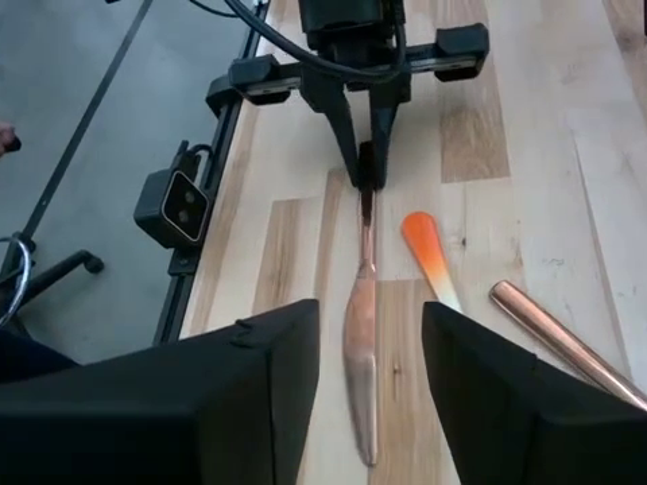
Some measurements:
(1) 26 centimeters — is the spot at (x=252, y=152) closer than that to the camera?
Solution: no
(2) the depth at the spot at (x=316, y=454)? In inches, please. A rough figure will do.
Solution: 10 inches
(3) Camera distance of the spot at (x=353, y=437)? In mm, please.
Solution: 242 millimeters
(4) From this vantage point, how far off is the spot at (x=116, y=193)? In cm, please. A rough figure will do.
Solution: 180 centimeters
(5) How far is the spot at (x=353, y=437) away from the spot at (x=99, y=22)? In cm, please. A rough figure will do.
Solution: 317 centimeters
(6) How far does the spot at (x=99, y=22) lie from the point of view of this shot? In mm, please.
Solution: 2690 millimeters
